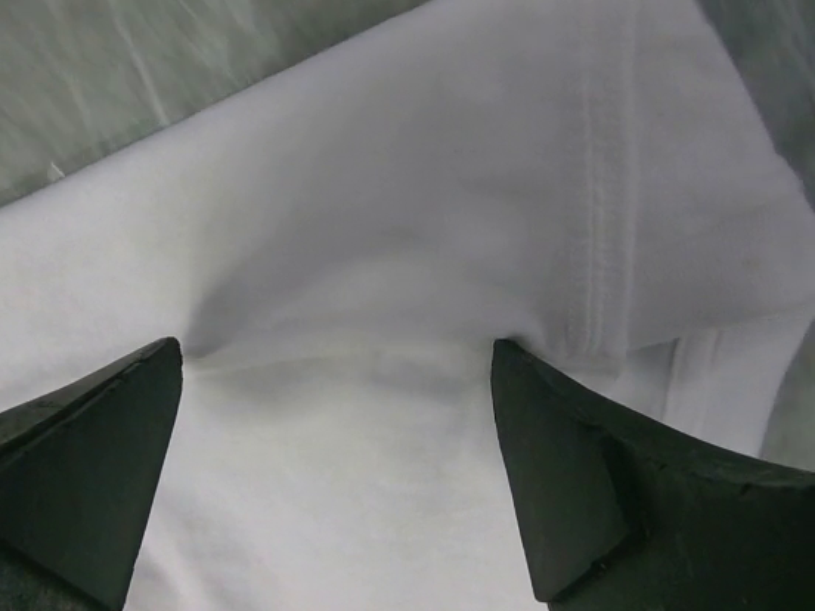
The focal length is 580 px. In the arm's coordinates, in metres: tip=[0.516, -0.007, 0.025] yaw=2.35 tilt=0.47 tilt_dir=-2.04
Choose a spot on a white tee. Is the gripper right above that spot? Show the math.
White tee: pixel (535, 161)
Where the gripper would land: (336, 346)
Gap right in the picture ≈ 0.045 m
Gap up in the picture ≈ 0.050 m
Picture right, in the arm's axes = (cos(yaw), sin(yaw)) = (cos(2.35), sin(2.35)) = (-0.703, 0.711)
Picture up, in the arm's axes = (-sin(yaw), cos(yaw)) = (-0.711, -0.703)
Move = gap right · picture right + gap up · picture up = 0.045 · (-0.703, 0.711) + 0.050 · (-0.711, -0.703) = (-0.067, -0.003) m
New position = tip + move = (0.516, -0.007) + (-0.067, -0.003) = (0.449, -0.010) m
Length of the move = √((-0.067)² + (-0.003)²) = 0.067 m
Lined up (within 0.02 m)? 0.067 ≥ 0.02, so no
